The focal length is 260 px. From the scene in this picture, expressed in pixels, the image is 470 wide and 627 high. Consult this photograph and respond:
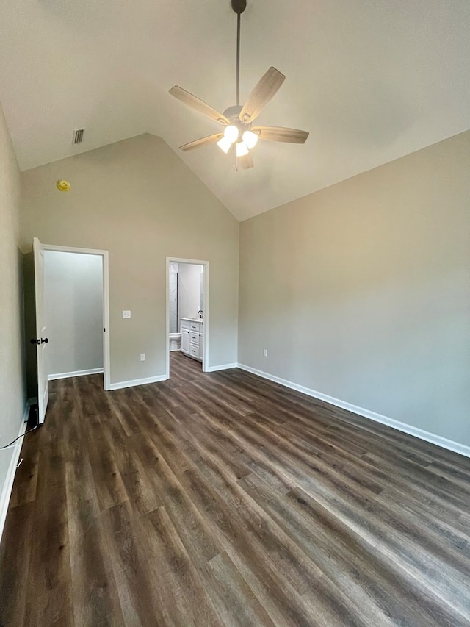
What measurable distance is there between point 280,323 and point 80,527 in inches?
136

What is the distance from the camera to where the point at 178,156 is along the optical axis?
14.0 ft

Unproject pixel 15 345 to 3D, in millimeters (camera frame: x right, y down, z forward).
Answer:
(-2137, 315, 2494)

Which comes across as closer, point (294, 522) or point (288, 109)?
point (294, 522)

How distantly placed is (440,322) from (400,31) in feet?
7.89

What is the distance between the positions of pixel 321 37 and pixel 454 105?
128 centimetres

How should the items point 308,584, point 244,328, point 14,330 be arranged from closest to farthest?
point 308,584
point 14,330
point 244,328

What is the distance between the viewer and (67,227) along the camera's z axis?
352 cm

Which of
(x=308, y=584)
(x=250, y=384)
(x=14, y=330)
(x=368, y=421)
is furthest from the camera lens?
(x=250, y=384)

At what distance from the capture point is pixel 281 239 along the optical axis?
4277 millimetres

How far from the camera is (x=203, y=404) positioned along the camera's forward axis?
347 cm

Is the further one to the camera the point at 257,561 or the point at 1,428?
the point at 1,428

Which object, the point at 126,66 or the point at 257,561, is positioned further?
the point at 126,66

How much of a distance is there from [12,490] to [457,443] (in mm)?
3849

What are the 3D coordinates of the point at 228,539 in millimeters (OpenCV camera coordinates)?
(-37, 1354, 1537)

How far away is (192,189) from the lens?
178 inches

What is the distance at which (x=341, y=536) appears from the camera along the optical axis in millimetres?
1574

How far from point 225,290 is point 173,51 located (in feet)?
11.2

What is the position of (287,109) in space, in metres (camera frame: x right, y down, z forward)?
(0.56, -2.16, 2.71)

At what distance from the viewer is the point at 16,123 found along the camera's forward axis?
2271 mm

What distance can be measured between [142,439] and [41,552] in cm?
117

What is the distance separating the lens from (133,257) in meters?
4.03

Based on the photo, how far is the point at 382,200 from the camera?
2.93 m
